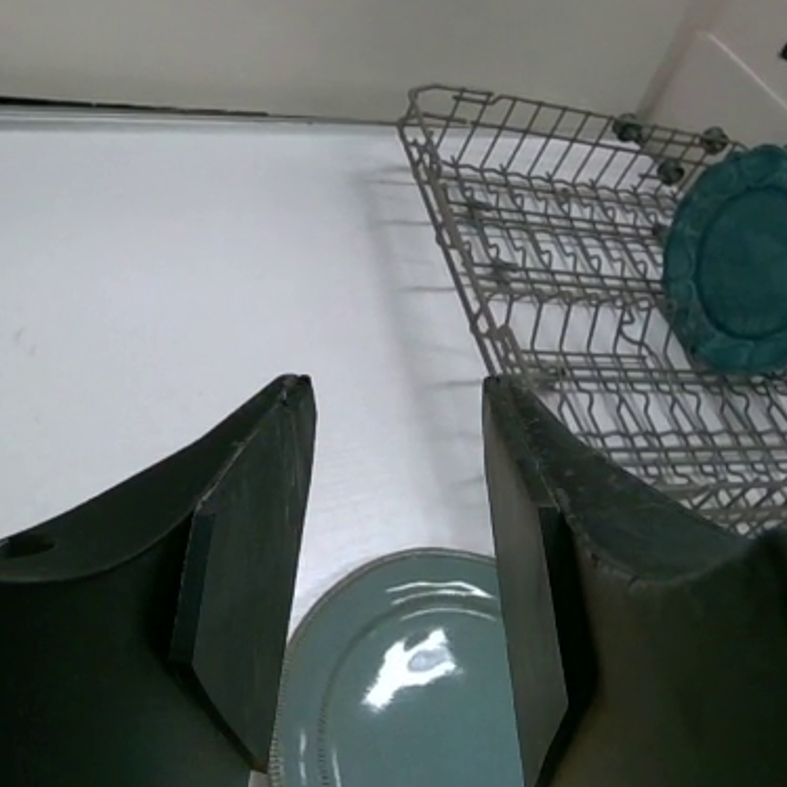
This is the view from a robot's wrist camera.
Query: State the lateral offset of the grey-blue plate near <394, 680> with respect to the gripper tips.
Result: Left: 12 millimetres.
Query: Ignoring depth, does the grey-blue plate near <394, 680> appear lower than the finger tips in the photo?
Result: Yes.
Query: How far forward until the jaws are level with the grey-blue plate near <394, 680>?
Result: 40 millimetres.
